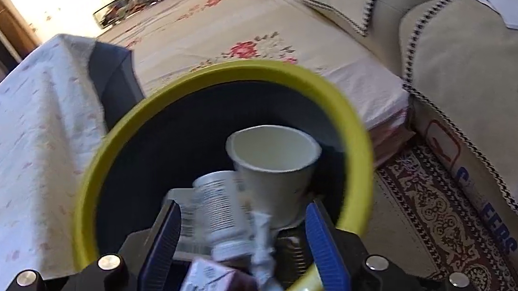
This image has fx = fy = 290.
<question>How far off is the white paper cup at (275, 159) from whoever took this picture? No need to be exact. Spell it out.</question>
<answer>twenty-six centimetres</answer>
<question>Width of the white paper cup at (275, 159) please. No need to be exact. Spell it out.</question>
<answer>seven centimetres</answer>
